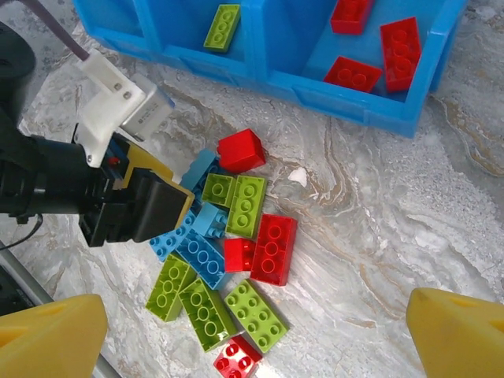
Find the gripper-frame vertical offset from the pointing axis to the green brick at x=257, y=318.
The up/down move of the end effector in its own frame that lines it up with the green brick at x=257, y=318 is 6 inches down.

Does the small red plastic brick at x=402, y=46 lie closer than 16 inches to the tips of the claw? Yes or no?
Yes.

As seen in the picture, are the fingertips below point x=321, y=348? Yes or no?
No.

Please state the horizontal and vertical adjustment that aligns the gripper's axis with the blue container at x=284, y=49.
To line the gripper up with the blue container at x=284, y=49 in its own frame, it should move 1 inch right and 3 inches up.

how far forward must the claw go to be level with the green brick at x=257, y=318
The remaining forward travel before the fingers are even with the green brick at x=257, y=318 is 6 inches.

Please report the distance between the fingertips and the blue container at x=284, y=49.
The Euclidean distance from the gripper fingertips to the blue container at x=284, y=49 is 11 inches.

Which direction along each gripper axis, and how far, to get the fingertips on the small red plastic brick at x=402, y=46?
The TCP reaches the small red plastic brick at x=402, y=46 after a tool-frame translation of 5 inches right, 3 inches up and 10 inches forward.

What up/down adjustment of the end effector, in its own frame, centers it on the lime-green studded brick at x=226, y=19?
The gripper's vertical error to the lime-green studded brick at x=226, y=19, expressed in its own frame, is 4 inches up.

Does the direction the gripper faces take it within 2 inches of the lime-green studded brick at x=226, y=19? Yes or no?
No.

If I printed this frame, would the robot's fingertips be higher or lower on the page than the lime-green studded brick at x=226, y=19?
The robot's fingertips are lower in the frame.

